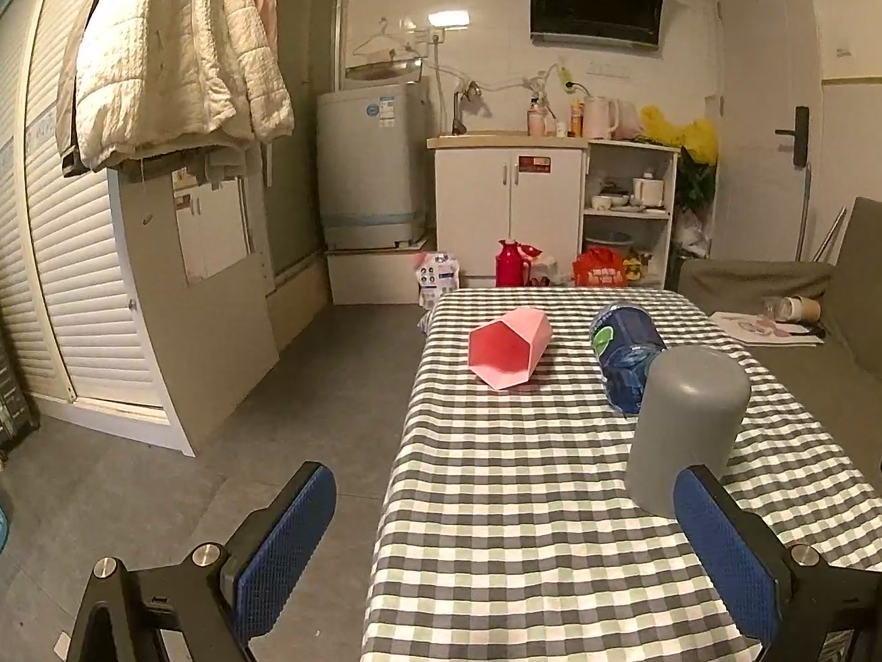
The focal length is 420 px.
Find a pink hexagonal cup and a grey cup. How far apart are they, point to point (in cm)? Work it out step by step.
Pink hexagonal cup: at (509, 347), depth ≈ 40.6 cm
Grey cup: at (687, 426), depth ≈ 22.1 cm
Difference across the image ≈ 11.0 cm
Depth difference = 40.6 − 22.1 = 18.5 cm
Distance = √(difference across the image² + depth difference²) = √(11.0² + 18.5²) = 21.5 cm
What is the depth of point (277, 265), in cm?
154.0
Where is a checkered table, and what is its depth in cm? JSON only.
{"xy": [519, 561], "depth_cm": 22.4}
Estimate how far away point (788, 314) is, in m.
1.030
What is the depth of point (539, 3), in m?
1.632
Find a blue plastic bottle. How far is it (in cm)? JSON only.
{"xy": [625, 352], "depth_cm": 33.8}
